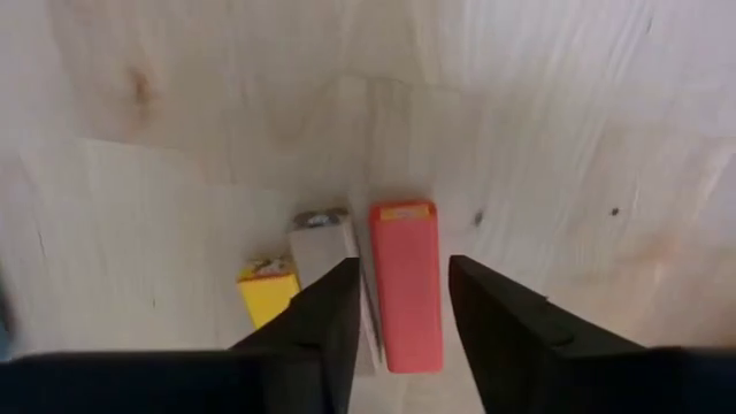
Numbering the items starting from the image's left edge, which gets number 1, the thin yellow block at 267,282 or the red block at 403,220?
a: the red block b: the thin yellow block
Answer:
b
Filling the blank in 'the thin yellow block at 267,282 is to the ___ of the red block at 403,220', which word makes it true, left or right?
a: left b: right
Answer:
a
